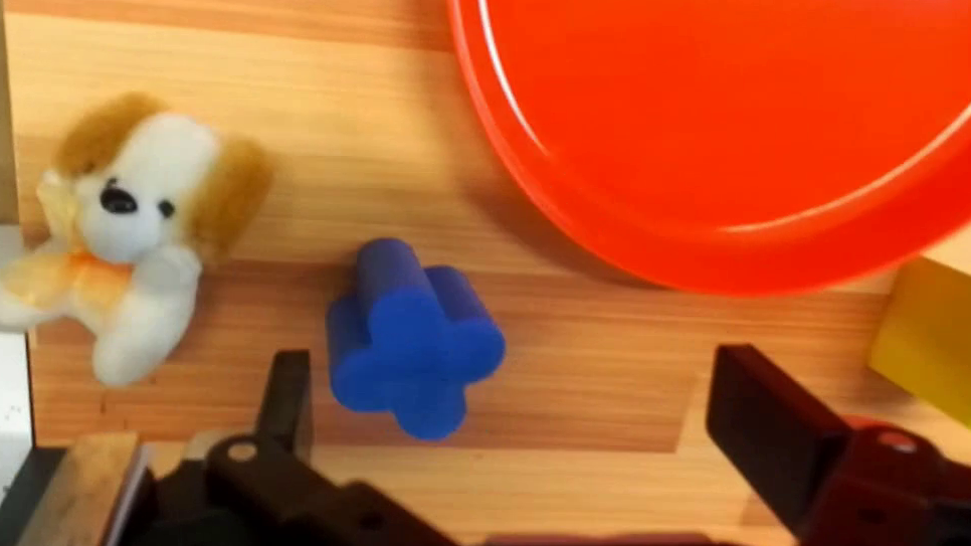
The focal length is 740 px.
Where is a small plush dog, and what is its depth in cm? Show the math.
Position in the image: (139, 221)
Edges: (74, 319), (192, 118)
Span in the image = sqrt((192 - 74)^2 + (319 - 118)^2) = 233 px
Physical span: about 5.7 cm
Depth = focal length * physical span / span in the image = 740 * 5.7 / 233 = 18.1 cm
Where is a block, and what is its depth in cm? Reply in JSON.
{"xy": [418, 347], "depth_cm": 17.0}
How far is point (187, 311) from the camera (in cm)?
18.4
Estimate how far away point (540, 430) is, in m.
0.24
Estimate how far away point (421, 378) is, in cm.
17.4
